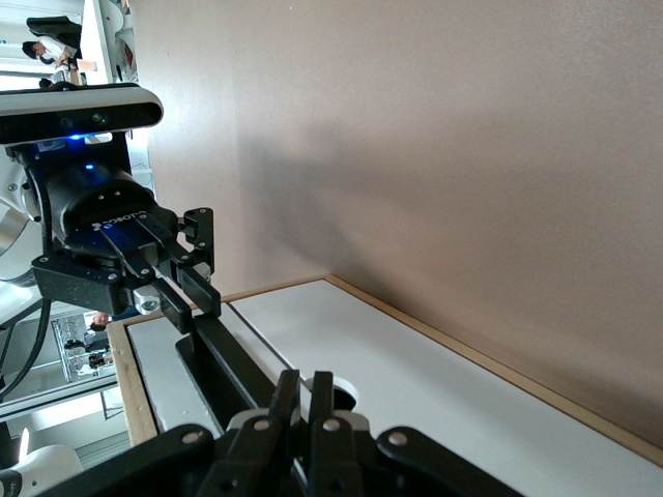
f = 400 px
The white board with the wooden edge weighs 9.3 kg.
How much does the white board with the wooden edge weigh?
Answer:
9.3 kg
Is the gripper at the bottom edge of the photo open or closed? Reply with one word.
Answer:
Closed
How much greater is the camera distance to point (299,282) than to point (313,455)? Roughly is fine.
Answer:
Depth-wise, point (299,282) exceeds point (313,455) by 272mm.
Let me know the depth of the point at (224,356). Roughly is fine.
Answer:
The point at (224,356) has a depth from the camera of 208mm.
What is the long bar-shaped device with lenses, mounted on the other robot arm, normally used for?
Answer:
Capturing images
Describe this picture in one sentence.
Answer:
A black robot gripper arm with a camera mounted on it reaches over a white board with a wooden edge, next to a plain beige surface, with people and a bright room in the background.
